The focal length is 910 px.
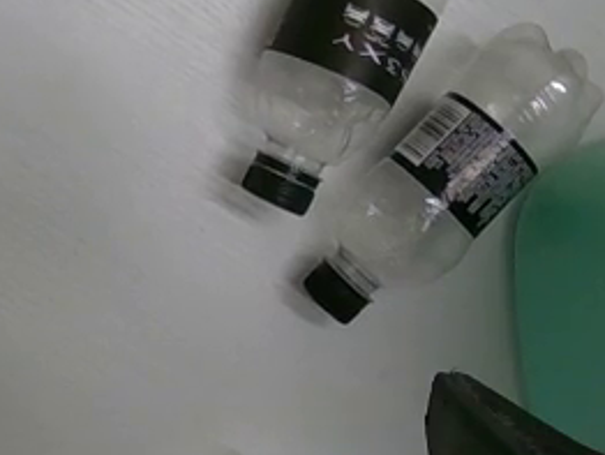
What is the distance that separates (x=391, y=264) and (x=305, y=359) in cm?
7.1

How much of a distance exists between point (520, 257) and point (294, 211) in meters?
0.135

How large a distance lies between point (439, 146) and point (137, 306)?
0.515 feet

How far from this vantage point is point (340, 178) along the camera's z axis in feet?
1.461

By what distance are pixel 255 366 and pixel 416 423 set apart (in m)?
0.095

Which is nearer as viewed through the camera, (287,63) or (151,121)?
(287,63)

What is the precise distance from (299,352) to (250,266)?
51 mm

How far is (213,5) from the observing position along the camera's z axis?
16.37 inches

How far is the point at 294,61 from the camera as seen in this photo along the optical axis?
0.381 metres

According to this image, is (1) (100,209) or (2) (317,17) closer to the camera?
(2) (317,17)

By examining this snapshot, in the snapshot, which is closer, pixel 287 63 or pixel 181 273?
pixel 287 63

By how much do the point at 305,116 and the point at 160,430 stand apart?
0.171 metres

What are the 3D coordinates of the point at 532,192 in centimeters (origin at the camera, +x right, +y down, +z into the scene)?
(11.3, -1.7, 46.6)

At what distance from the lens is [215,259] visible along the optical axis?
17.10 inches

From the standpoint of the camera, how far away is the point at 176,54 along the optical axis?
0.414m

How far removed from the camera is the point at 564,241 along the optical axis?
0.440 metres

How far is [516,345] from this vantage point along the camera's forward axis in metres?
0.486

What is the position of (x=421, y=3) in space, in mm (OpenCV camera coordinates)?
(48, -92, 386)

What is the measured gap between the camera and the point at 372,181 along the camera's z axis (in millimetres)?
424

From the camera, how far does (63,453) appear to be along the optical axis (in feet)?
1.402

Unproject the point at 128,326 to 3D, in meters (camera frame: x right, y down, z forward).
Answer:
(-0.084, 0.047, 0.427)
